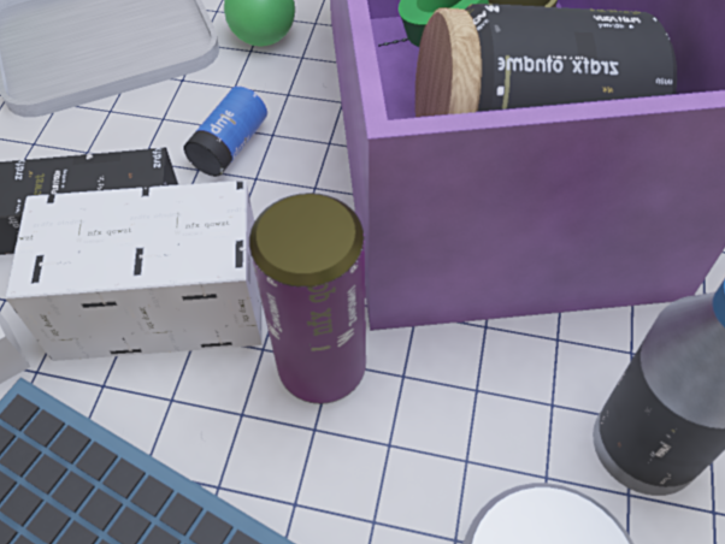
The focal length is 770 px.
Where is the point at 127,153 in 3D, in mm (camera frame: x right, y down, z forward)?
(-156, -79, 502)

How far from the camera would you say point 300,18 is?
637mm

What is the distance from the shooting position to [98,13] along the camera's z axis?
641 mm

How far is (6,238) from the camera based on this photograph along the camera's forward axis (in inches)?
19.37

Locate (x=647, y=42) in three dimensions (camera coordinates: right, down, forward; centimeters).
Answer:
(14.9, -12.0, 40.3)

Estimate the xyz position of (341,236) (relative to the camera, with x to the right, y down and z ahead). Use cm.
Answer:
(-1.0, -1.6, 34.6)

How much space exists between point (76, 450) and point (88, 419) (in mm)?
20

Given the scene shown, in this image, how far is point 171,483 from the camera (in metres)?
0.41

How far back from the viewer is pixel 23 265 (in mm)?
412

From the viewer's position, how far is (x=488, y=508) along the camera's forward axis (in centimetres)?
37.8

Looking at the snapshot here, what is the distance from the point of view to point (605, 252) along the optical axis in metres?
0.42

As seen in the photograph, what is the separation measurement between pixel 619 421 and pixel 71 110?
0.45 m

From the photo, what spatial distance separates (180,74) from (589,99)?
336 millimetres

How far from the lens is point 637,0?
1.611ft

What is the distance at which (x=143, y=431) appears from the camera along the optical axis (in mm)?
437
